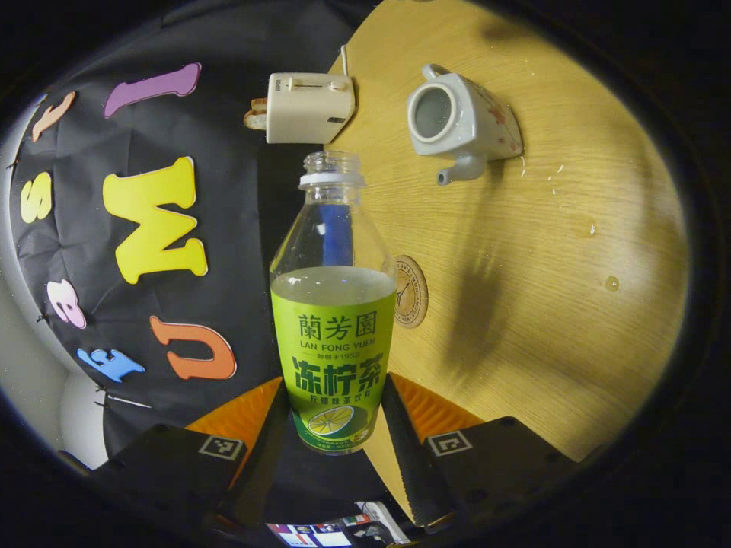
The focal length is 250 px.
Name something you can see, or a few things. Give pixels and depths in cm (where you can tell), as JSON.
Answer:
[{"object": "teapot", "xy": [462, 125]}, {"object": "round cork coaster", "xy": [412, 291], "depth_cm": 33.1}, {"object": "uncapped water bottle", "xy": [333, 304]}, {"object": "wooden table", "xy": [568, 266]}]

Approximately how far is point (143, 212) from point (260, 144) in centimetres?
36.2

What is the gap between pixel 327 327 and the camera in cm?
9.0

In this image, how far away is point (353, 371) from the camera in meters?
0.097

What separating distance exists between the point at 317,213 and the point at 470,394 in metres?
0.271

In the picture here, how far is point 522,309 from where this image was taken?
0.573 ft

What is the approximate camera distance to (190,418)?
0.602 m

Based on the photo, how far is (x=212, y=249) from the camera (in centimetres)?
50.5

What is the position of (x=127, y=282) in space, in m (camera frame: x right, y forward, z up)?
(-0.672, 0.435, -0.026)

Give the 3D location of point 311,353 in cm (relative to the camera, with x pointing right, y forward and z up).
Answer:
(-2.2, 9.2, -3.7)

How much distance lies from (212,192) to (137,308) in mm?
474

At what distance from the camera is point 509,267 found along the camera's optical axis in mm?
185

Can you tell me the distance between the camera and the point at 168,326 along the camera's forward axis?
53.0 cm

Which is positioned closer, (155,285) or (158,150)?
(158,150)

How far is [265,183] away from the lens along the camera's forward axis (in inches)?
19.53

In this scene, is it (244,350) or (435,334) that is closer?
(435,334)

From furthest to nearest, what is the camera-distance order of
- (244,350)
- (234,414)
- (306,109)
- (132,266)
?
(244,350) → (132,266) → (306,109) → (234,414)

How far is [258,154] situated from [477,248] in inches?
20.45
